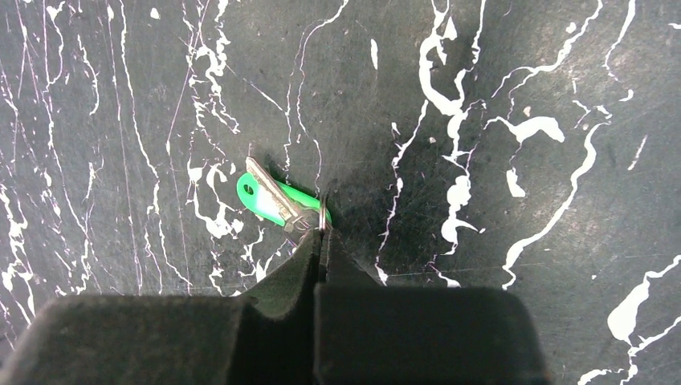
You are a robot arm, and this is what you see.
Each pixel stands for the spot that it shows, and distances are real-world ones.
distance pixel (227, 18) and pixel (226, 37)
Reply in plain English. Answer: My estimate is 0.3 inches.
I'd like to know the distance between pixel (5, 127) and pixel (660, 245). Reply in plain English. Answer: It's about 13.5 inches.
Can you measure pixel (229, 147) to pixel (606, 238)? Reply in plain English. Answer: Somewhere around 6.2 inches.
